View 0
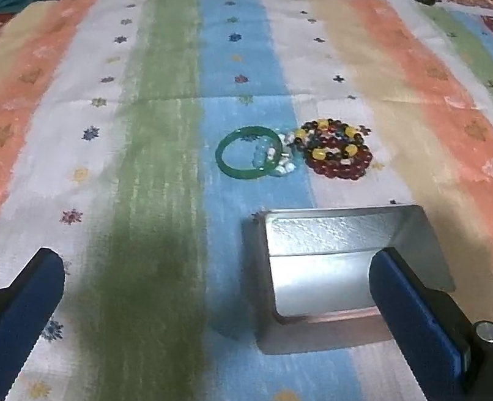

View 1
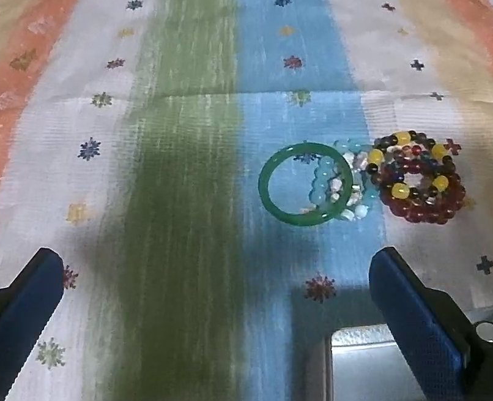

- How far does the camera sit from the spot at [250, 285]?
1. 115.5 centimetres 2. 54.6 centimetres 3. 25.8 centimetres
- 3. 25.8 centimetres
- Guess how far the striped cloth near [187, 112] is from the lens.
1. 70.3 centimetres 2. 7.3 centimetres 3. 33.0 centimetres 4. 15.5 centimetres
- 3. 33.0 centimetres
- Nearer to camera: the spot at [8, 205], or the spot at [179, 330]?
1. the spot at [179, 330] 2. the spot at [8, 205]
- 1. the spot at [179, 330]
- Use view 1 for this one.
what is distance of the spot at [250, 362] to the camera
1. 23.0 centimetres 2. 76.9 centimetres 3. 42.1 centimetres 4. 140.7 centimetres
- 1. 23.0 centimetres
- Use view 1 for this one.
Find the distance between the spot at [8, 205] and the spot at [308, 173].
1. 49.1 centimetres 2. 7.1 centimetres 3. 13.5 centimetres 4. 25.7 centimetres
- 4. 25.7 centimetres
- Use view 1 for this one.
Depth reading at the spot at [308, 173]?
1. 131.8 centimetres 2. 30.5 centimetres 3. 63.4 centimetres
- 2. 30.5 centimetres
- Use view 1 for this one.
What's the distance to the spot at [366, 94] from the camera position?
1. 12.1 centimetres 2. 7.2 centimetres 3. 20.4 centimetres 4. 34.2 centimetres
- 4. 34.2 centimetres
